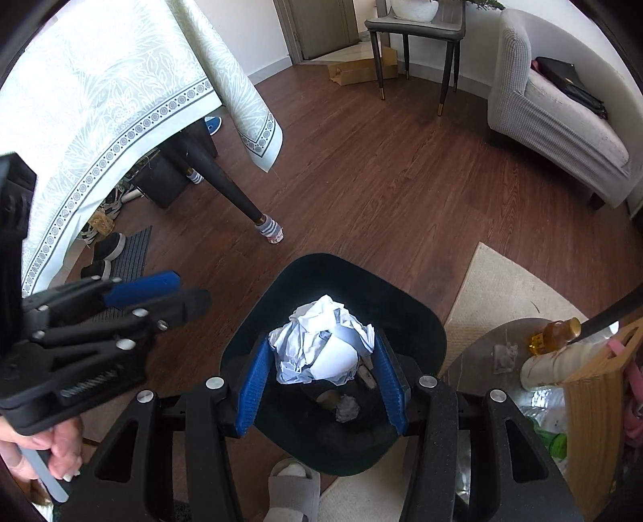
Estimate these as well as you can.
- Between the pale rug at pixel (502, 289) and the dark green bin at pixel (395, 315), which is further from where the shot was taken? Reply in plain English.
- The pale rug is farther.
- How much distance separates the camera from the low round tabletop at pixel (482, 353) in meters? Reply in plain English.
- Depth: 0.342 m.
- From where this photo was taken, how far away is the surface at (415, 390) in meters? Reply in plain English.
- 0.073 m.
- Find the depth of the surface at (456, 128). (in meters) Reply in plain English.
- The depth is 0.800 m.
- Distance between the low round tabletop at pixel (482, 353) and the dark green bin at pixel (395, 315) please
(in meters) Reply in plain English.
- Straight line: 0.194 m.
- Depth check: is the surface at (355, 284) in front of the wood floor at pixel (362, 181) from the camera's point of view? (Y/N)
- Y
